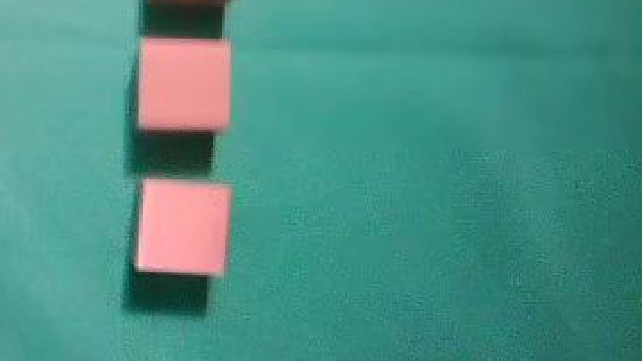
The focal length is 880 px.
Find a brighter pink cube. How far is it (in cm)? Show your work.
Pixel: (183, 74)
Edges: (184, 40), (184, 131)
Apparent size = 131 - 40 = 91 px
Real size ≈ 2.9 cm
Depth = focal length × real size / apparent size = 880 × 2.9 / 91 = 28.0 cm
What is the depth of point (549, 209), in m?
0.323
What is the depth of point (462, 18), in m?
0.319
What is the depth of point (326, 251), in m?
0.311
